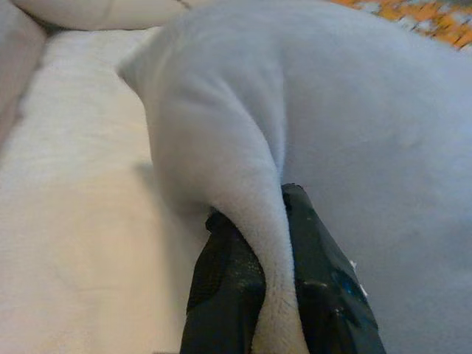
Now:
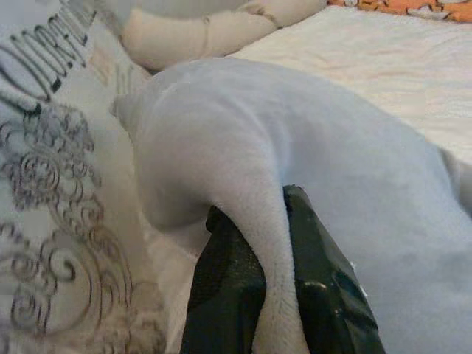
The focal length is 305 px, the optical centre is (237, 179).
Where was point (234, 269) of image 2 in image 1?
on the gripper
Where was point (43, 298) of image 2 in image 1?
out of view
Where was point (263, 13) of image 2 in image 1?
[180, 1]
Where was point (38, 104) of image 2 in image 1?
out of view
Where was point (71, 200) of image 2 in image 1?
out of view
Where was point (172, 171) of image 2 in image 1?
moved
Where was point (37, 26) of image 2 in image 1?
out of view
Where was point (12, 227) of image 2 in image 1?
out of view
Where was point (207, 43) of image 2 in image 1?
[110, 13]
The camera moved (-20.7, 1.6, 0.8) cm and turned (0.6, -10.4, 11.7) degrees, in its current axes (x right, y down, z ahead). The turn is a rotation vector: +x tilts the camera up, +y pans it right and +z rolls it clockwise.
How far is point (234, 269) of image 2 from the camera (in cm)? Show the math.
Same point in image 1: it moves with the camera, so can't triangulate
Estimated depth ≈ 6.0 cm
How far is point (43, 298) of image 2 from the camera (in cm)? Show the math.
Same point in image 1: out of view, so can't triangulate
Estimated depth ≈ 16.0 cm
